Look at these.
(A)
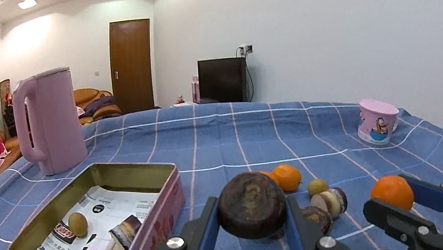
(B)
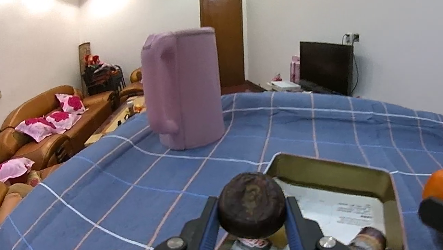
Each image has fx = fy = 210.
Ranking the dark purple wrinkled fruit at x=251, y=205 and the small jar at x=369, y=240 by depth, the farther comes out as the small jar.
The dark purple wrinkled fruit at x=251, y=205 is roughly 3.6 cm across.
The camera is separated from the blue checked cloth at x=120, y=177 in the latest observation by 28.4 cm.
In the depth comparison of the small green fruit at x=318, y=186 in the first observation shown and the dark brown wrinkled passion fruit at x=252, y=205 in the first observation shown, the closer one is the dark brown wrinkled passion fruit.
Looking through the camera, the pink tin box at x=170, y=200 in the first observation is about 20.3 cm away.
